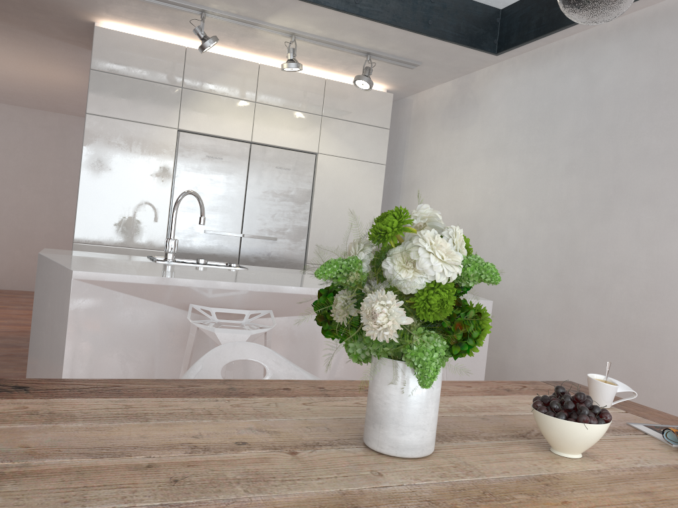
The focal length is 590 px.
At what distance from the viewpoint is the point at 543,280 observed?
3596 millimetres

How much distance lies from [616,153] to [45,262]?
295 centimetres

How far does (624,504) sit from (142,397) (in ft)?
2.98

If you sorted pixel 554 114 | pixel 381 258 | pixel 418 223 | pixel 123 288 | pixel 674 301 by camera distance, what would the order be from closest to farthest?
pixel 381 258 → pixel 418 223 → pixel 123 288 → pixel 674 301 → pixel 554 114

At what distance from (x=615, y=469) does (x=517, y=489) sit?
26 cm

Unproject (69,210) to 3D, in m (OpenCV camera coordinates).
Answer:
(-3.80, -0.62, 8.30)

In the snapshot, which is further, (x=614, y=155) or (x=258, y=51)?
(x=258, y=51)

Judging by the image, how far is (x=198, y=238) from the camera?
14.8 ft

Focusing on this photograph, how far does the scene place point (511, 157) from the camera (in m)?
3.97

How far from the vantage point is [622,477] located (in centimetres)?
104

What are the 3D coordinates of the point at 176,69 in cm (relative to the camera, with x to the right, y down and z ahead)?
(-121, -137, 435)

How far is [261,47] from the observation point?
4.41m

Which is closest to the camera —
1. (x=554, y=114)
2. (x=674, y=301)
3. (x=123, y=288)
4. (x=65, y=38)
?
(x=123, y=288)

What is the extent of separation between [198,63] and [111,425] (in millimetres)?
3862

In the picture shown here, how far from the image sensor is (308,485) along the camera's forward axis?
861mm

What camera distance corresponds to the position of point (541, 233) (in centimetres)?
364

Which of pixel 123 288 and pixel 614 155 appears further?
pixel 614 155

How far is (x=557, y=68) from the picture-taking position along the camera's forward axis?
3.65 meters

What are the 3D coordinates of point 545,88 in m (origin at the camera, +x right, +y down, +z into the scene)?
(1.31, -1.05, 3.73)

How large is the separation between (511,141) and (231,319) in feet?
7.65

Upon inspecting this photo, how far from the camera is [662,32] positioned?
118 inches

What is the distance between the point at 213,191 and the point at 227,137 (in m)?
0.43
